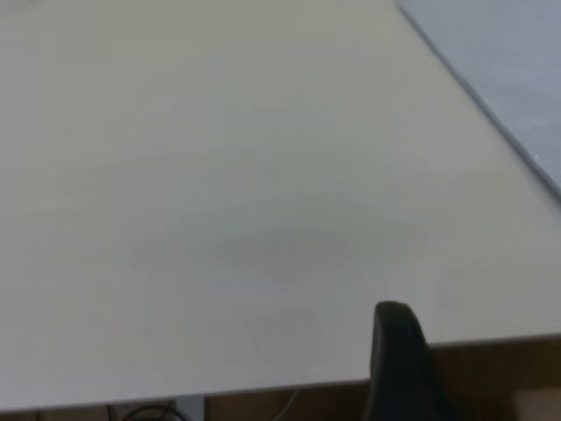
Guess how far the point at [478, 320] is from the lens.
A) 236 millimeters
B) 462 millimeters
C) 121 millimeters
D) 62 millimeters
B) 462 millimeters
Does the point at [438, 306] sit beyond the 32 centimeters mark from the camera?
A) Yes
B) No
A) Yes
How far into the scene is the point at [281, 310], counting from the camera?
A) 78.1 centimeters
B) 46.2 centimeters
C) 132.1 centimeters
B) 46.2 centimeters
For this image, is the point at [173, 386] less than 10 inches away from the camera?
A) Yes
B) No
B) No
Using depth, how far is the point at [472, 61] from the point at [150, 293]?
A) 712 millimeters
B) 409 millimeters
B) 409 millimeters
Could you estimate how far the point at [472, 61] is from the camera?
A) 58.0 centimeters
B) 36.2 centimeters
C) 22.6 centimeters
A) 58.0 centimeters
